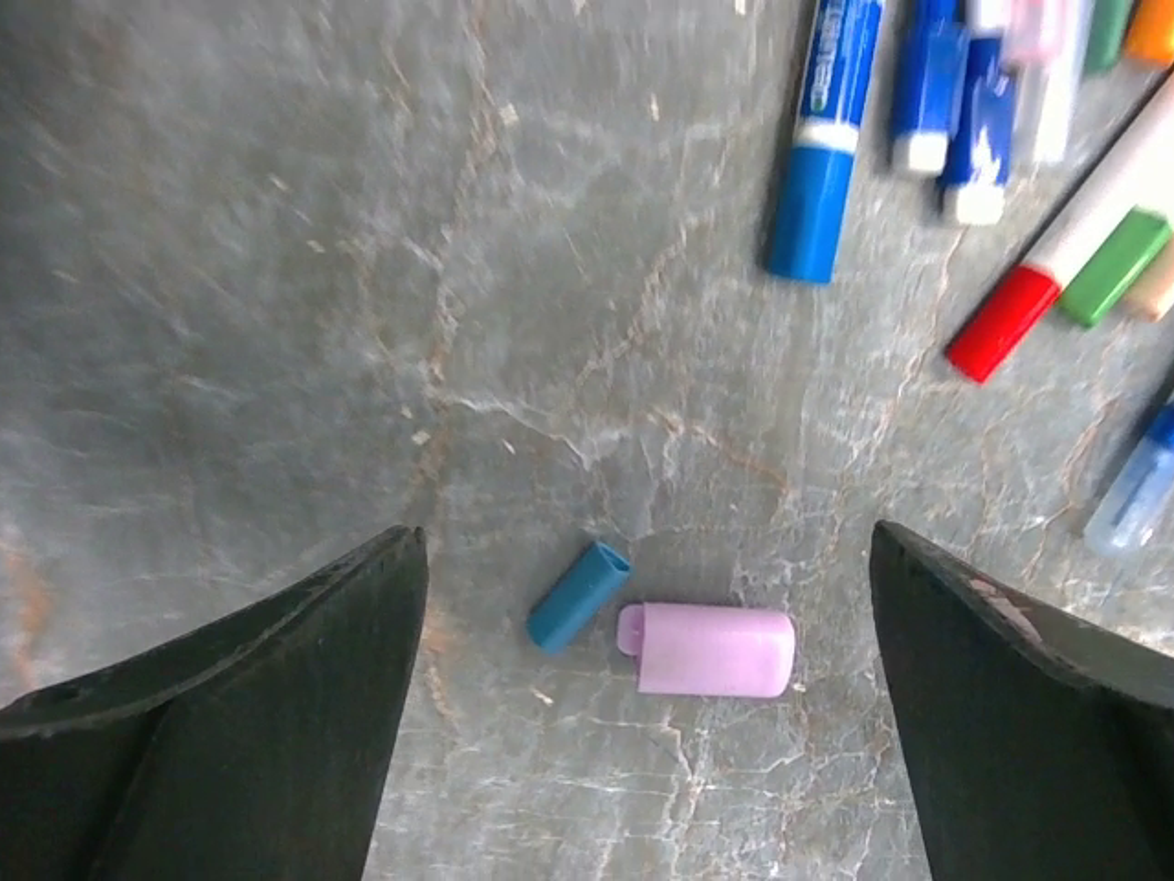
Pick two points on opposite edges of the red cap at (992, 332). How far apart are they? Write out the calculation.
Actual size ≈ 3.0 cm
Opposite edges: (960, 369), (1044, 274)
Size in the image = √((1044 - 960)² + (369 - 274)²) = 127 px
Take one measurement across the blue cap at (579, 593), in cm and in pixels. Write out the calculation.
Actual size ≈ 3.1 cm
Opposite edges: (536, 641), (617, 553)
Size in the image = √((617 - 536)² + (641 - 553)²) = 120 px
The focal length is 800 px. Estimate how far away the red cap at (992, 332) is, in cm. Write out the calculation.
Depth = focal length × actual size / size in the image = 800 × 3.0 / 127 = 18.9 cm
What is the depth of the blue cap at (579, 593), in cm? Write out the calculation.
Depth = focal length × actual size / size in the image = 800 × 3.1 / 120 = 20.7 cm
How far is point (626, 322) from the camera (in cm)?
19.6
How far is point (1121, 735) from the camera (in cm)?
6.9
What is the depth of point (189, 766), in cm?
7.3
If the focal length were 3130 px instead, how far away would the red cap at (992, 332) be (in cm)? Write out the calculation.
Depth = focal length × actual size / size in the image = 3130 × 3.0 / 127 = 73.9 cm
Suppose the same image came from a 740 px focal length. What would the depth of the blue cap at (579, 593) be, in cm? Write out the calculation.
Depth = focal length × actual size / size in the image = 740 × 3.1 / 120 = 19.1 cm
